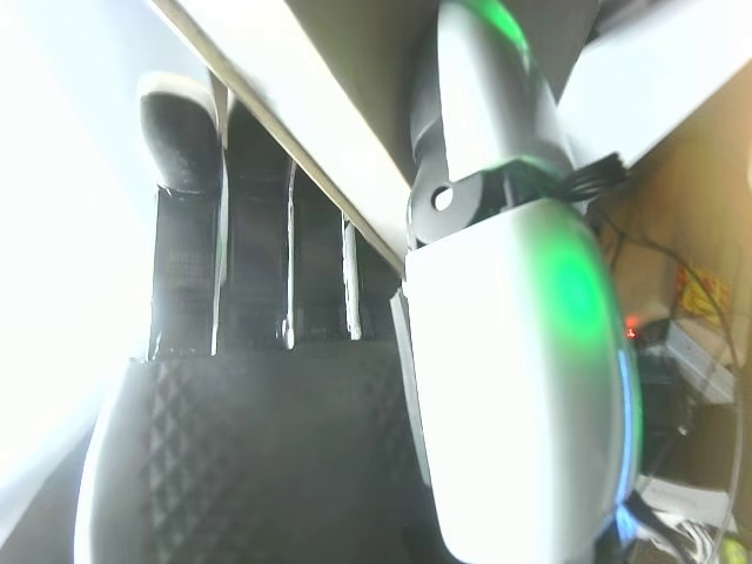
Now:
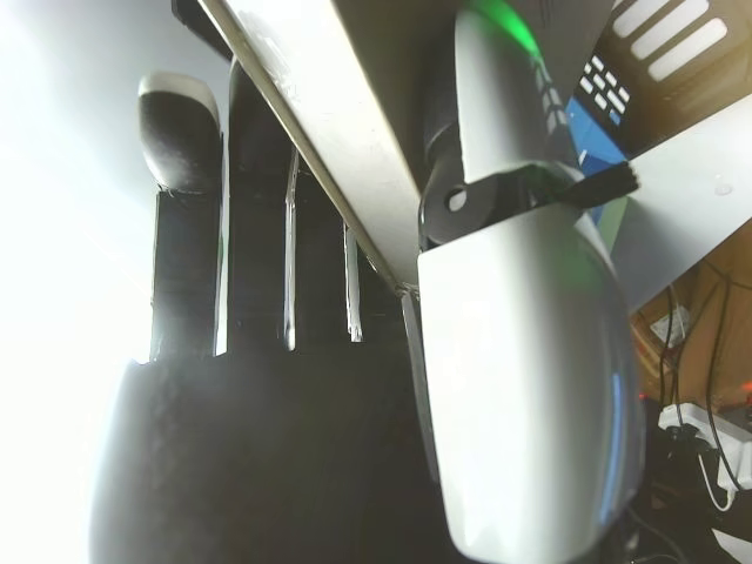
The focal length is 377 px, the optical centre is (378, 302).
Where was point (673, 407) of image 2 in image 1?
hidden
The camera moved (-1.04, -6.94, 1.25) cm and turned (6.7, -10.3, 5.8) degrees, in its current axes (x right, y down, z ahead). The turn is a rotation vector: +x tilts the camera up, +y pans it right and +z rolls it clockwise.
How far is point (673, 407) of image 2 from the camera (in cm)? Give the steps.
Same point in image 1: hidden, so can't triangulate
Depth by eye ~ 65.5 cm
